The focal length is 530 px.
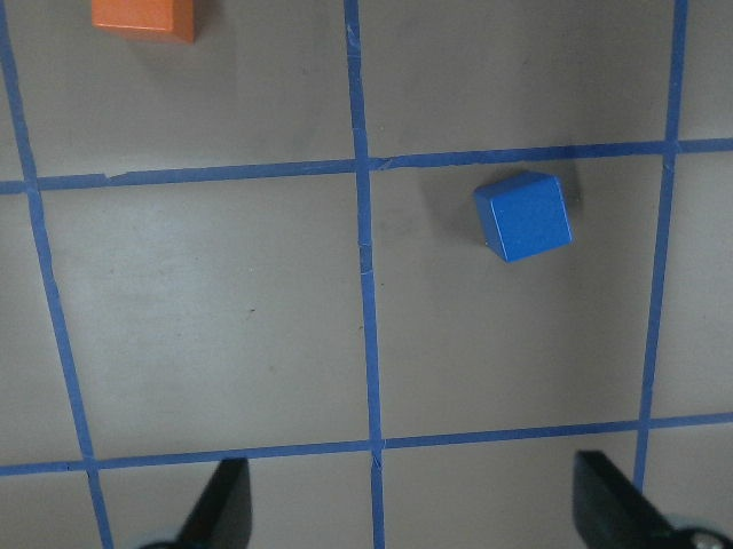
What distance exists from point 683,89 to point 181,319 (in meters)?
0.422

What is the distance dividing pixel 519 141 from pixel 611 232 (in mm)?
106

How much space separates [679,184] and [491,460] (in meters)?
0.276

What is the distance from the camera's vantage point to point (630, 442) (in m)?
0.472

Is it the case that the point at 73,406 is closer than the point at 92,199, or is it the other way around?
the point at 92,199

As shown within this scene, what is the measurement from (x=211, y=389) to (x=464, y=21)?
13.58 inches

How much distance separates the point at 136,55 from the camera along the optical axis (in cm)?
37.3

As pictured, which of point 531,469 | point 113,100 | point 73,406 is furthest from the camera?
point 531,469

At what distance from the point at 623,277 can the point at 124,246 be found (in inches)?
15.54

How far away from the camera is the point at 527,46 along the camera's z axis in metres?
0.383

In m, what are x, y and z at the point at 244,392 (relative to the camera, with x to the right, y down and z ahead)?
(-0.103, 0.099, 0.443)

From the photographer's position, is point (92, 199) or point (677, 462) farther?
point (677, 462)

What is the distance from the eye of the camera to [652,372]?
17.91 inches

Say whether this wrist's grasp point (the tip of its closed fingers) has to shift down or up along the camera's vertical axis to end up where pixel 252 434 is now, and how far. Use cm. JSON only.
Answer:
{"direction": "down", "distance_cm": 7.8}

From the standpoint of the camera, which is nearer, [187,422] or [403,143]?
[403,143]

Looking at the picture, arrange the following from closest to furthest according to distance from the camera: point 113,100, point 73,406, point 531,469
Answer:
point 113,100 < point 73,406 < point 531,469

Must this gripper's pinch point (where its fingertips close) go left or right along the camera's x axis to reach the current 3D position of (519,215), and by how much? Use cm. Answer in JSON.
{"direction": "right", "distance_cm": 9.1}

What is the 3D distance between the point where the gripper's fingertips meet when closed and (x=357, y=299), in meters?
0.270

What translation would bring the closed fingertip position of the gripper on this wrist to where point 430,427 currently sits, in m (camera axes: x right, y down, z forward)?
(0.041, 0.074, 0.299)

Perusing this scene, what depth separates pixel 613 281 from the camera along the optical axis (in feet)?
1.417

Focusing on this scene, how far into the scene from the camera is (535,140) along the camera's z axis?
40.0 centimetres

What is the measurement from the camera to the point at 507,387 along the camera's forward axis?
1.485ft

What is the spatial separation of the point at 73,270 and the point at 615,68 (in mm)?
435

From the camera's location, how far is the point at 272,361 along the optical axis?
0.437 metres

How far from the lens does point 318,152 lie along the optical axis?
0.396 meters

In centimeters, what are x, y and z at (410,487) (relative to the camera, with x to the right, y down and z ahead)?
(3.7, 19.0, 47.4)

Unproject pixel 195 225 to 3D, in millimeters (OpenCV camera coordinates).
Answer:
(-132, -37, 406)
